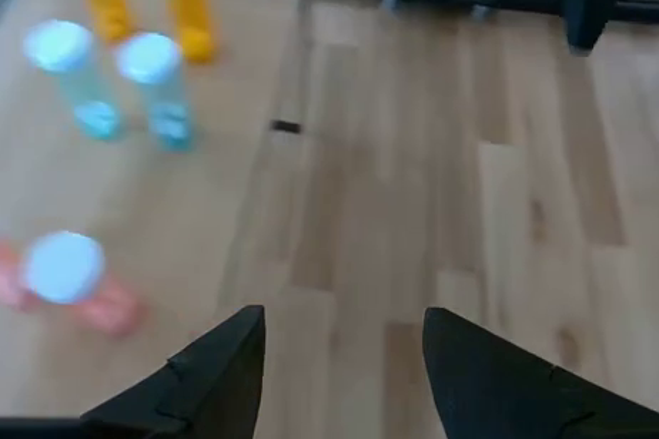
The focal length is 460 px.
(1) To set a sponge in the opposite half of the image from the salmon bottle at pixel (66, 275), should the robot put it in the left or right half? Format: JSON
Solution: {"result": "right"}
(2) Poking the salmon bottle at pixel (66, 275) so it drifts toward the orange bottle at pixel (196, 53): left or right side, as the camera sees it? Format: JSON
Solution: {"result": "left"}
(3) If the screen darkens row by row starting at the top, which of the salmon bottle at pixel (66, 275) or the orange bottle at pixel (196, 53) goes dark first? Format: JSON
Solution: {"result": "the orange bottle"}
